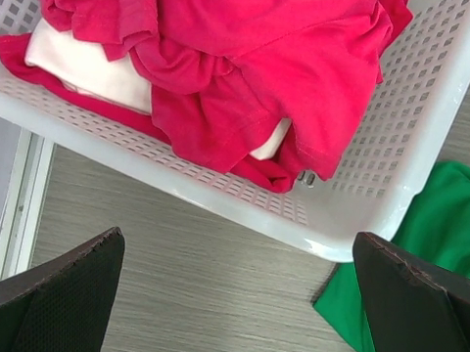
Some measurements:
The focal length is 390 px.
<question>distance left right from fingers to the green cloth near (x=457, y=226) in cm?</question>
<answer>right 16.4</answer>
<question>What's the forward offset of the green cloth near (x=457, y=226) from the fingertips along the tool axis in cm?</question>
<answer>8.3</answer>
